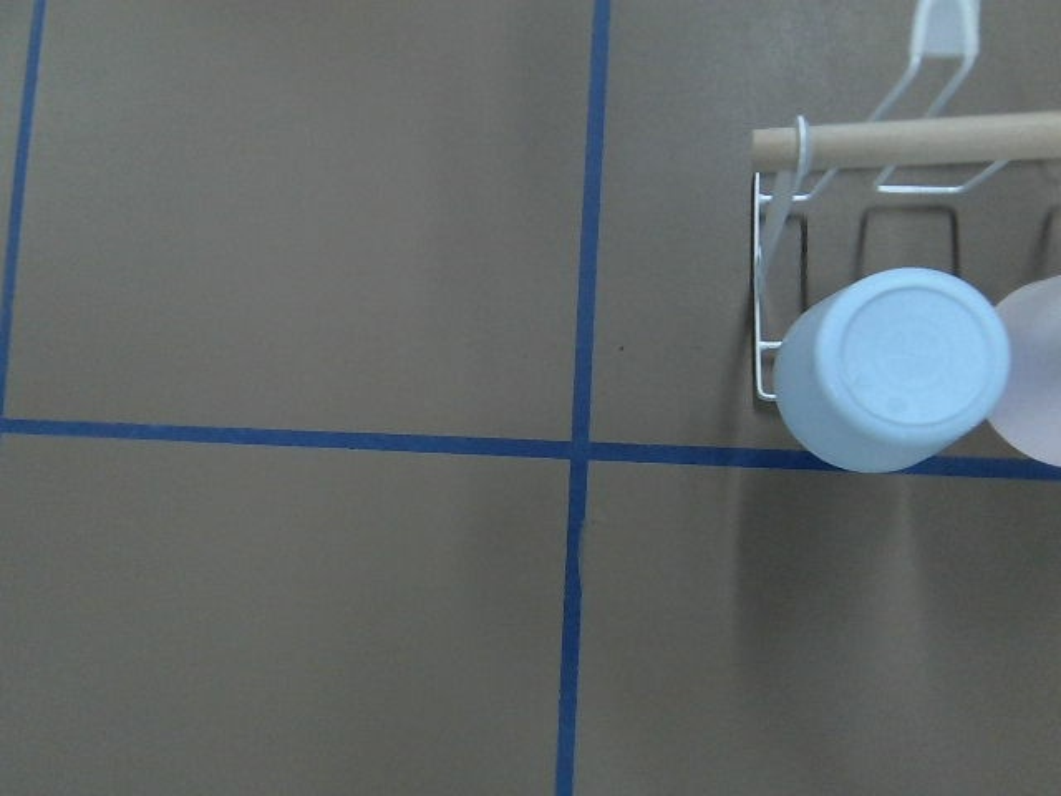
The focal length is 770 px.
<question>Measured side to side, is the cup near (892, 365) larger than 4 inches?</question>
<answer>No.</answer>
<question>What does the cup near (892, 365) measure lengthwise? Roughly is fine. Spell it out.</question>
<answer>Three inches.</answer>
<question>Estimate the distance from the camera to the cup near (892, 365). Roughly is fine. Spell it out.</question>
<answer>Ten inches.</answer>
